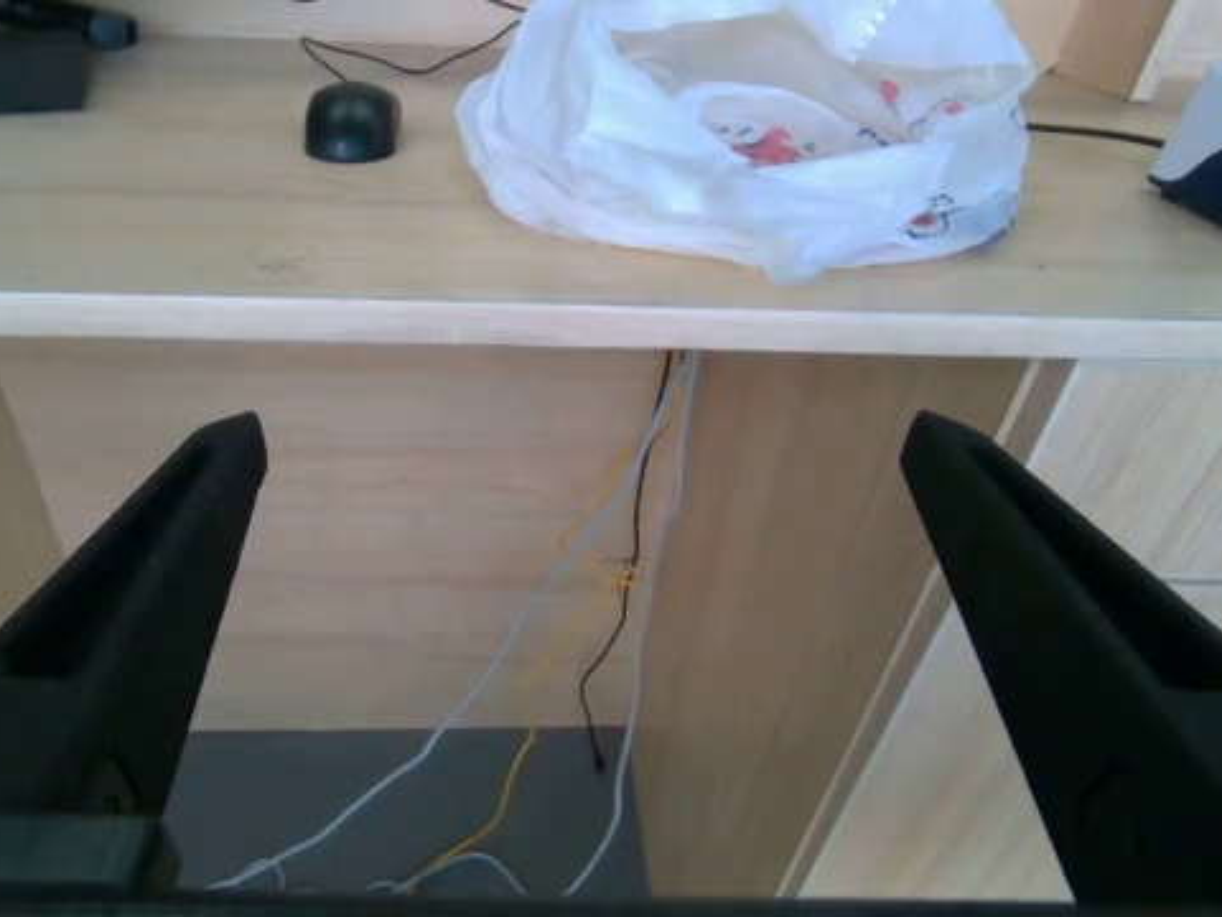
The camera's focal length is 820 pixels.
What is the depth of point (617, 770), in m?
1.13
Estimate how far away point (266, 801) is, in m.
1.10
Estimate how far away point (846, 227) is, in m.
0.29
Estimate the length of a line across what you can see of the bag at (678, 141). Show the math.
Actual size ≈ 27.4 cm
Endpoints: (464, 141), (1027, 141)
Size in the image = 1027 - 464 = 563 px
